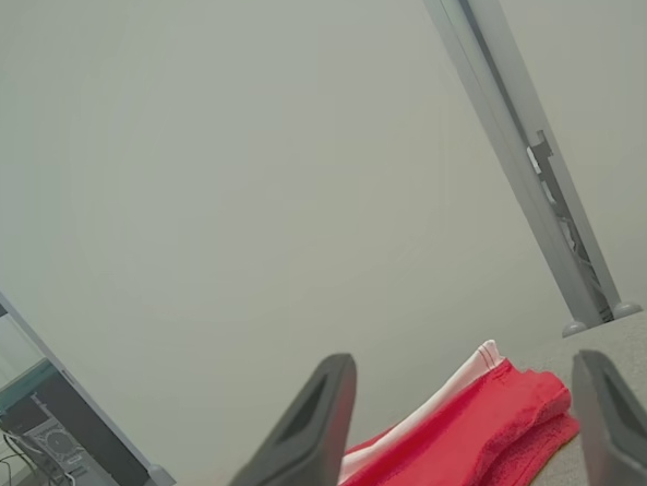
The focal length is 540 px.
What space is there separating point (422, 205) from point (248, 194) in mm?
248

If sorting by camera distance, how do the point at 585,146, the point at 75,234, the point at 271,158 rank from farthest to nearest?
the point at 75,234
the point at 271,158
the point at 585,146

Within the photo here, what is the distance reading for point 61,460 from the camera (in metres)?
1.577

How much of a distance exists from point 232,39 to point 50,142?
357 millimetres

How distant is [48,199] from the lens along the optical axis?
943mm

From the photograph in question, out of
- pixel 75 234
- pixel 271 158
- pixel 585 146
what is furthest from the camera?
pixel 75 234

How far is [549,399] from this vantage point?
0.294m

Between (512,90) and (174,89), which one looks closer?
(512,90)

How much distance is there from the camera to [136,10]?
730 millimetres

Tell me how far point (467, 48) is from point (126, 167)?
52.1cm

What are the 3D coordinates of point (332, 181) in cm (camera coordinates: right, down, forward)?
(1.3, -8.0, 73.4)

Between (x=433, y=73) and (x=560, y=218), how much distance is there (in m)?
0.230

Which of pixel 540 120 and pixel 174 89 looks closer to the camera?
pixel 540 120

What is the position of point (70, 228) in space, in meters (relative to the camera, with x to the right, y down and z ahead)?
(-0.386, -0.019, 0.953)

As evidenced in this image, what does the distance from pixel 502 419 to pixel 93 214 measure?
0.774 meters

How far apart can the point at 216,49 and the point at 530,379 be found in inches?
22.07

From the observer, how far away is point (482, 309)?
28.10 inches

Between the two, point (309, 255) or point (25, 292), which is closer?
point (309, 255)

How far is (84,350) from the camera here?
3.520 feet

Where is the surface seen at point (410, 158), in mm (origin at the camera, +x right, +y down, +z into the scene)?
(108, -105, 675)

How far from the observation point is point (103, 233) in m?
0.929

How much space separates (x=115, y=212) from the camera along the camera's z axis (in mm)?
900

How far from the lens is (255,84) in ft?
2.327
